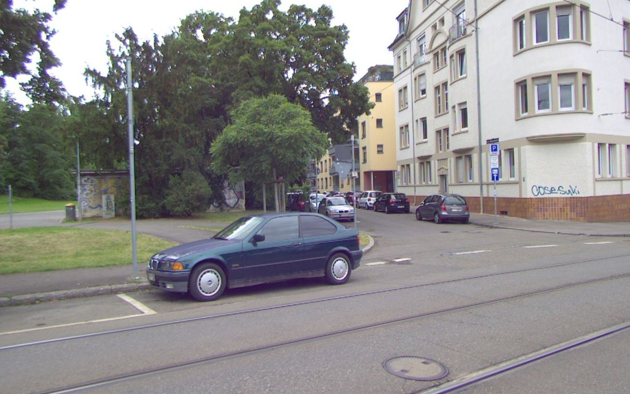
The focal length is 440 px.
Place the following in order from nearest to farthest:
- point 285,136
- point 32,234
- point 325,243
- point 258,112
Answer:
1. point 325,243
2. point 32,234
3. point 285,136
4. point 258,112

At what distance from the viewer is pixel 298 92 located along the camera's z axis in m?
28.6

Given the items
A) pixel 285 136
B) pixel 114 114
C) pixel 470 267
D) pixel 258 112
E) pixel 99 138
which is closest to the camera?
pixel 470 267

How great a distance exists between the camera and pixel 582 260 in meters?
10.5

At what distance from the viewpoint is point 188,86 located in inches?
984

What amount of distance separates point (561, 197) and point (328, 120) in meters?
12.6

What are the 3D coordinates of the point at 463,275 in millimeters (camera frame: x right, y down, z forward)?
(2756, 1400, 8509)

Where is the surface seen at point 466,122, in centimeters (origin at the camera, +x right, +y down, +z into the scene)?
(960, -458, 2887)

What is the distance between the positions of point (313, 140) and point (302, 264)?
8657mm

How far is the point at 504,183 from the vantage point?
25.7 metres

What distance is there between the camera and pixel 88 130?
20.1m

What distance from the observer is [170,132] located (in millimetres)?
23566

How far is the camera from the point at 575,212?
23.2 m

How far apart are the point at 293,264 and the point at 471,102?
23804 mm

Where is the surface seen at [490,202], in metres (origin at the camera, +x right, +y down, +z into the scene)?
(10.32, 0.31, 27.02)

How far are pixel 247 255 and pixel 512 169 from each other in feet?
69.1

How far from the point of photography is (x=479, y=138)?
91.2ft

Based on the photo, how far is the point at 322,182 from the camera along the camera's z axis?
75513 millimetres

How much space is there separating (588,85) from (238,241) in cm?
2274

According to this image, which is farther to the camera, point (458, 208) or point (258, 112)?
point (458, 208)

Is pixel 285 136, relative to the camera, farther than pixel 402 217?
No

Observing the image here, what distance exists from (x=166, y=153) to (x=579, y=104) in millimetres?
21022

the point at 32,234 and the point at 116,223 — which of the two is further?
the point at 116,223
